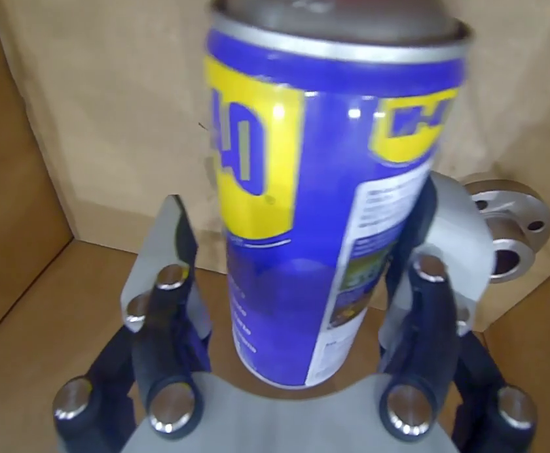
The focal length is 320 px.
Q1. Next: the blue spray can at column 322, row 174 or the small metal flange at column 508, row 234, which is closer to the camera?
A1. the blue spray can

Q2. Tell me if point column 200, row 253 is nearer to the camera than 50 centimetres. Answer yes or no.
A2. yes

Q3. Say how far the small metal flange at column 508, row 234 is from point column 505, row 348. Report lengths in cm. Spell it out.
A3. ten centimetres

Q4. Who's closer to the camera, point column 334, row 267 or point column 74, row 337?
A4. point column 334, row 267

